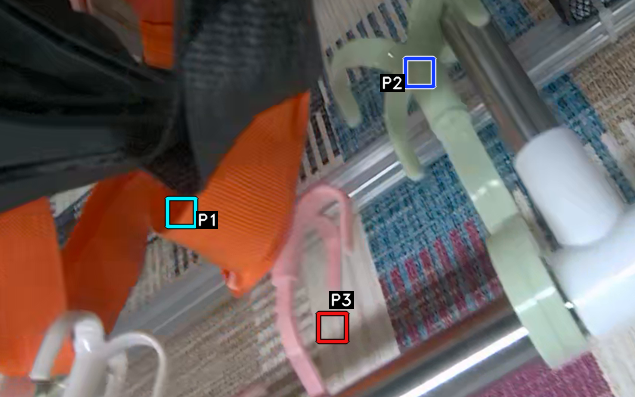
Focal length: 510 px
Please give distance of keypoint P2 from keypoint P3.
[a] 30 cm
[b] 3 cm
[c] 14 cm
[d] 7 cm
[a]
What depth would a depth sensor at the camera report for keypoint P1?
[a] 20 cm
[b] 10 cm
[a]
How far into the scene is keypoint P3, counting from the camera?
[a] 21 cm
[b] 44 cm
[b]
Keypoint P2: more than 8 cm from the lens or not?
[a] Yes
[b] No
[a]
